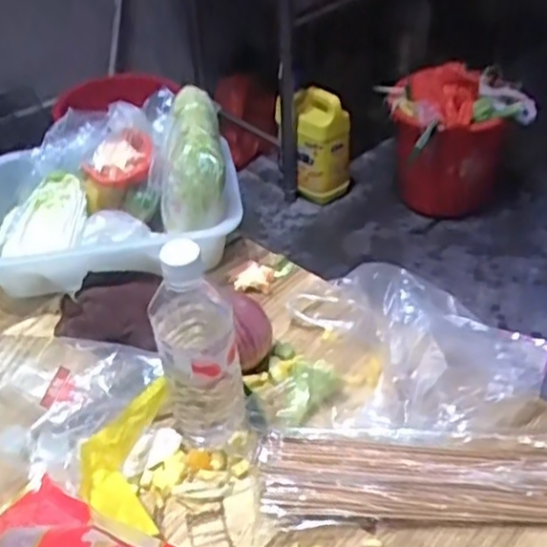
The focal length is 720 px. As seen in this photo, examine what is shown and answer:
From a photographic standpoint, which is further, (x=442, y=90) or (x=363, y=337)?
(x=442, y=90)

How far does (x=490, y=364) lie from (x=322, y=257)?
3.399 ft

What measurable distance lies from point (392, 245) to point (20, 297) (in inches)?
41.48

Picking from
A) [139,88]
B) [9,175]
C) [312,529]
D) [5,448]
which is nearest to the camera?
[312,529]

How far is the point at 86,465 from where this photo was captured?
59.6cm

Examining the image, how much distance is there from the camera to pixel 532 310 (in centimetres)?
157.9

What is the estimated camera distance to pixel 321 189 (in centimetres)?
171.3

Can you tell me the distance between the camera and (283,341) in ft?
2.452

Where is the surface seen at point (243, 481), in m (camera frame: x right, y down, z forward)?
(-0.026, 0.185, 0.634)

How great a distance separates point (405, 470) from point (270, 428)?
4.95 inches

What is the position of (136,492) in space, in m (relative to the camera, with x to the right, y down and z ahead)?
(-0.120, 0.191, 0.622)

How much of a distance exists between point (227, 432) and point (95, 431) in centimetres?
11.6

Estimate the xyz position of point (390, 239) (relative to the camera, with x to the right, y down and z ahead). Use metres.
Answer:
(0.278, -0.081, 1.697)

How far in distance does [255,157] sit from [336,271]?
1.232 feet

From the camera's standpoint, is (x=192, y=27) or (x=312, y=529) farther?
(x=192, y=27)

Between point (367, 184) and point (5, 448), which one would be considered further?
point (367, 184)

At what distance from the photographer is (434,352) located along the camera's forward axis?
63.1cm

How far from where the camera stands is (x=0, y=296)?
806 millimetres

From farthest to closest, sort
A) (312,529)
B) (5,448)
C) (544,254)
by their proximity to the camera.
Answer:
(544,254) > (5,448) > (312,529)

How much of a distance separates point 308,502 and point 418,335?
176 mm

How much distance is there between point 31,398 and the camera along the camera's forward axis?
27.27 inches

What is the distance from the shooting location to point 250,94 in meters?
1.730

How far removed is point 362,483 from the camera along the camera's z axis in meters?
0.608
